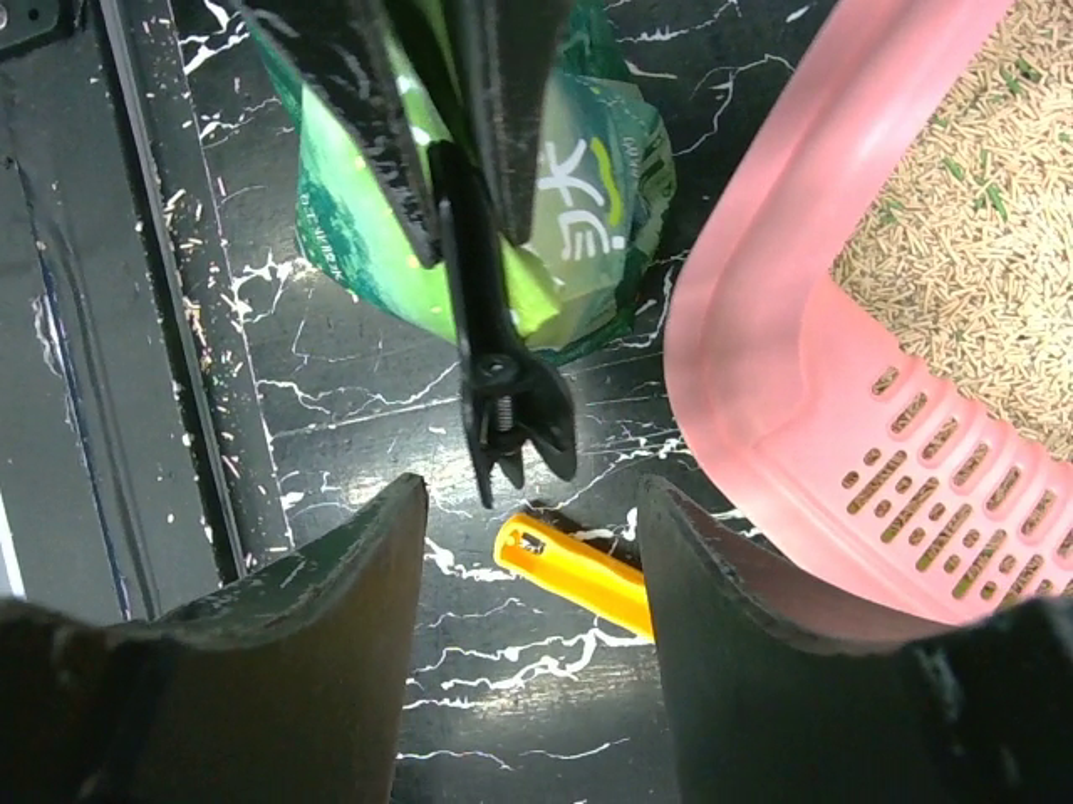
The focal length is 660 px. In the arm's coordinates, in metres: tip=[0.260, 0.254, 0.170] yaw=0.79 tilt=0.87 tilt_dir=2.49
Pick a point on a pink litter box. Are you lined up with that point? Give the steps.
Pink litter box: at (881, 478)
Spot straight below the gripper: (591, 446)
Error right in the image ≈ 0.097 m
Error up in the image ≈ -0.003 m
Image right, in the arm's axes = (cos(yaw), sin(yaw)) = (cos(0.79), sin(0.79)) = (0.704, 0.710)
Image up, in the arm's axes = (-sin(yaw), cos(yaw)) = (-0.710, 0.704)
Move = error right × image right + error up × image up = 0.097 × (0.704, 0.710) + (-0.003) × (-0.710, 0.704) = (0.070, 0.067) m
Target = tip + move = (0.260, 0.254) + (0.070, 0.067) = (0.330, 0.321) m
Distance to move = √(0.070² + 0.067²) = 0.097 m
Lined up (within 0.02 m)? 0.097 ≥ 0.02, so no
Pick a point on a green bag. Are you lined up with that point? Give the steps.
Green bag: at (606, 185)
Spot straight below the gripper: (591, 446)
Error right in the image ≈ 0.015 m
Error up in the image ≈ 0.077 m
Image right, in the arm's axes = (cos(yaw), sin(yaw)) = (cos(0.79), sin(0.79)) = (0.704, 0.710)
Image up, in the arm's axes = (-sin(yaw), cos(yaw)) = (-0.710, 0.704)
Move = error right × image right + error up × image up = 0.015 × (0.704, 0.710) + 0.077 × (-0.710, 0.704) = (-0.044, 0.065) m
Target = tip + move = (0.260, 0.254) + (-0.044, 0.065) = (0.216, 0.319) m
Distance to move = √((-0.044)² + 0.065²) = 0.078 m
Lined up (within 0.02 m)? 0.078 ≥ 0.02, so no
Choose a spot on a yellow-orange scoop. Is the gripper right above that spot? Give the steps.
Yellow-orange scoop: at (567, 568)
Spot straight below the gripper: (591, 446)
Error right in the image ≈ -0.009 m
Error up in the image ≈ -0.051 m
Image right, in the arm's axes = (cos(yaw), sin(yaw)) = (cos(0.79), sin(0.79)) = (0.704, 0.710)
Image up, in the arm's axes = (-sin(yaw), cos(yaw)) = (-0.710, 0.704)
Move = error right × image right + error up × image up = -0.009 × (0.704, 0.710) + (-0.051) × (-0.710, 0.704) = (0.030, -0.042) m
Target = tip + move = (0.260, 0.254) + (0.030, -0.042) = (0.290, 0.212) m
Distance to move = √(0.030² + (-0.042)²) = 0.052 m
Lined up (within 0.02 m)? 0.052 ≥ 0.02, so no
